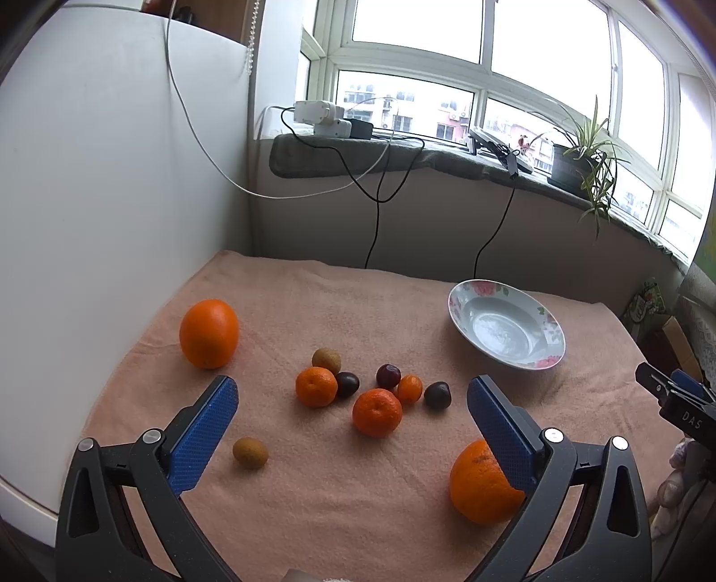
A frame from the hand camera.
please estimate depth for point (359, 282)
Measure in metres. Return JSON. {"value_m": 0.402}
please estimate depth for point (262, 84)
Measure in metres. Return JSON. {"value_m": 0.416}
please estimate depth for point (156, 249)
Measure in metres. Return JSON. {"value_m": 0.274}
